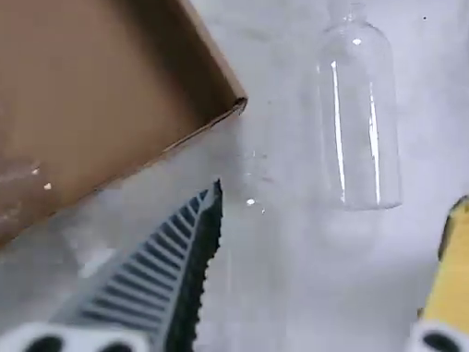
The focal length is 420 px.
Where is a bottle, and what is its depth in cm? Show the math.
Position in the image: (354, 74)
Edge pixels: (349, 2), (361, 209)
Span in pixels = √((361 − 349)² + (209 − 2)²) = 207 px
True span ≈ 12.7 cm
Depth = focal length × true span / span in pixels = 420 × 12.7 / 207 = 25.8 cm
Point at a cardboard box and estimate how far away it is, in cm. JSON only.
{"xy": [108, 70], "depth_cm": 24.5}
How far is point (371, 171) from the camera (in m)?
0.25
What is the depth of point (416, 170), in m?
0.25
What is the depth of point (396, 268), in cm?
24.1
